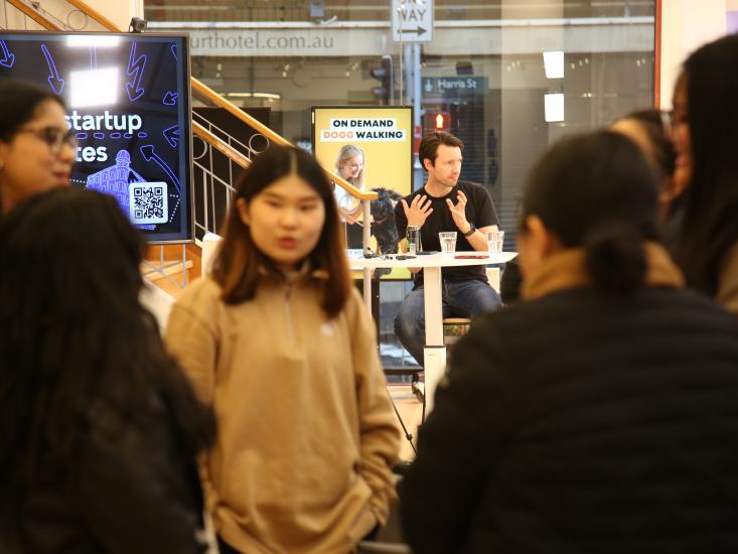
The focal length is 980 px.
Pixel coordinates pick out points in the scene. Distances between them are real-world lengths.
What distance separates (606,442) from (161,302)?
106 inches

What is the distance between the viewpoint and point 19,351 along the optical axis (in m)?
1.32

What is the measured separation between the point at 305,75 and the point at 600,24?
2795mm

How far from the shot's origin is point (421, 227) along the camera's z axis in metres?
5.91

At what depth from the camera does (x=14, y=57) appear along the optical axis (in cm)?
419

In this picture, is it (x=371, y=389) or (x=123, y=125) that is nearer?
(x=371, y=389)

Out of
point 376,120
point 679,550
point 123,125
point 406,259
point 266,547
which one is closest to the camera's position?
point 679,550

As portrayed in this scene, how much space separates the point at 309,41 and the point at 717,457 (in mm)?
8258

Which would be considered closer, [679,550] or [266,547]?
[679,550]

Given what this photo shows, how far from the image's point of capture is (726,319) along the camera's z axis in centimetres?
133

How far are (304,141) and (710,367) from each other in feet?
26.4

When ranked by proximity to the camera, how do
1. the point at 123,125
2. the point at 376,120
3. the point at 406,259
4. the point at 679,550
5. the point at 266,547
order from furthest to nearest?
the point at 376,120 > the point at 406,259 > the point at 123,125 > the point at 266,547 > the point at 679,550

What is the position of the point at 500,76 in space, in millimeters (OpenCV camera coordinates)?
(1219, -1857, 9110)

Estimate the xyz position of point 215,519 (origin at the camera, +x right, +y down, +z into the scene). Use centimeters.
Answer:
(-30, 48, 193)

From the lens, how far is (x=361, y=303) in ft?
6.99

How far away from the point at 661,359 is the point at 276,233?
0.91 metres

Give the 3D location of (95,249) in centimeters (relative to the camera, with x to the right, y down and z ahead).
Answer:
(-38, -4, 134)

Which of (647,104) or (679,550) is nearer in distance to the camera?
(679,550)

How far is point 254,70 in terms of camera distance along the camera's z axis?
9.10 metres

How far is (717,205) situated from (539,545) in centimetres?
68

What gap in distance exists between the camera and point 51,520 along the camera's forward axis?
1278 mm

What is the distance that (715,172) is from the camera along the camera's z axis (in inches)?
64.6

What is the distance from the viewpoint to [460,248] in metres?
5.97
